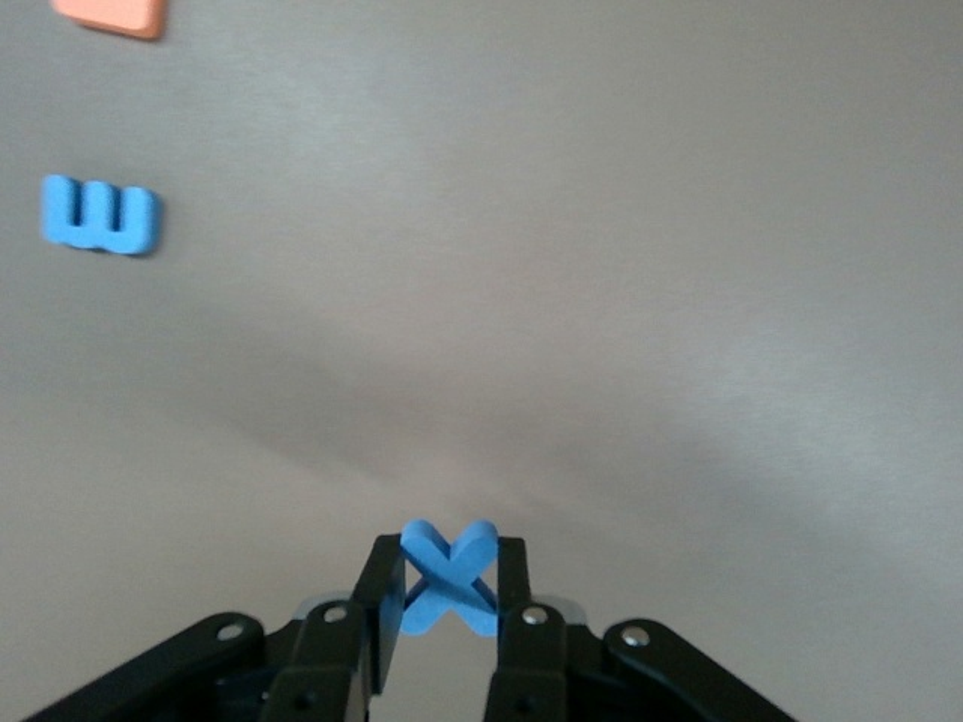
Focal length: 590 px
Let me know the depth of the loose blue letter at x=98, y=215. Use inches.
8.1 inches

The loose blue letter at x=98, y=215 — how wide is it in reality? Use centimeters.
2.4 centimeters

